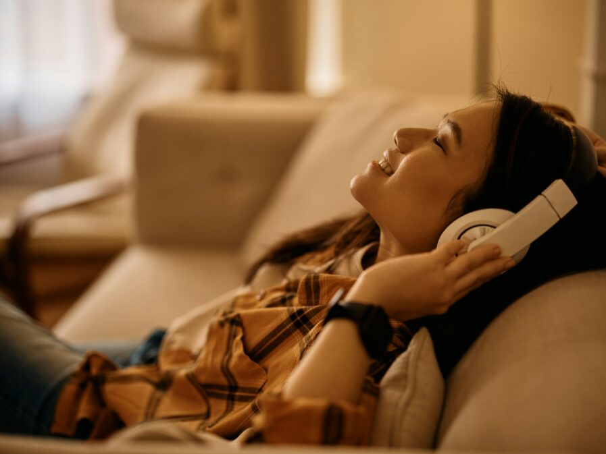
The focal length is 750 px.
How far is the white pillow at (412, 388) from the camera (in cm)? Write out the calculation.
Endpoints: (422, 327), (403, 449)
Actual span ≈ 12.1 cm
Apparent span = √((422 − 403)² + (449 − 327)²) = 123 px
Depth = focal length × actual span / apparent span = 750 × 12.1 / 123 = 73.8 cm
